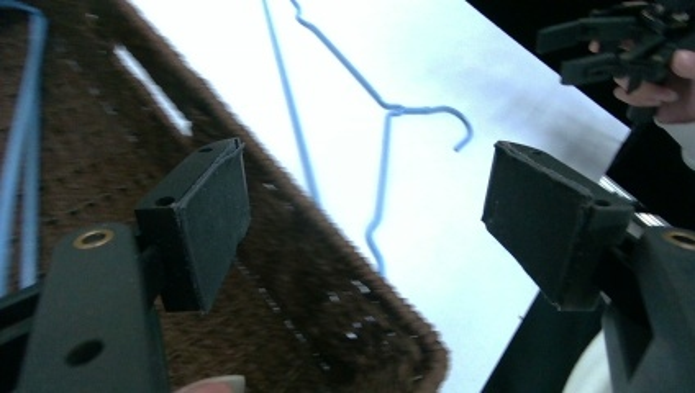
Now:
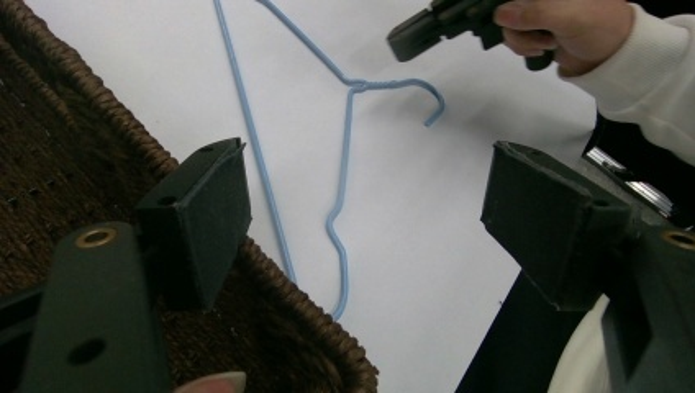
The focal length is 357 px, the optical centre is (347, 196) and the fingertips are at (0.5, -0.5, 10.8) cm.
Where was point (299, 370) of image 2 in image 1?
[371, 352]
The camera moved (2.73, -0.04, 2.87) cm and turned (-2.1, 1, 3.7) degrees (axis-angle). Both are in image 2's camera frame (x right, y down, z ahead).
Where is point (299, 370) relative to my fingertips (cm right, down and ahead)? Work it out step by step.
In image 1: (371, 352)
Lens distortion: small
Corrected for the turn = (371, 352) rotated by (2.1, -1, -3.7) degrees = (374, 335)
Shift in x = 374 − 299 = 75 px
Pixels from centre = 374 − 347 = 27 px
Depth = (focal length × move right − pixels from centre × move ahead) ÷ shift = (357 × 2.73 − 27 × 2.87) ÷ 75 = (974.61 − 77.49) ÷ 75 = 897.12 ÷ 75 = 12.0 cm
Right of the camera = (x − centre x) × depth ÷ focal length = (299 − 347) × 12.0 ÷ 357 = -1.6 cm
Down from the camera = (y − centre y) × depth ÷ focal length = (370 − 196) × 12.0 ÷ 357 = 5.8 cm
From the fingertips = (right, down, depth) − fingertips = (-1.6, 5.8, 12.0) − (0.5, -0.5, 10.8) = (-2.1, 6.3, 1.2) cm
Is that point where the fingertips would close? no
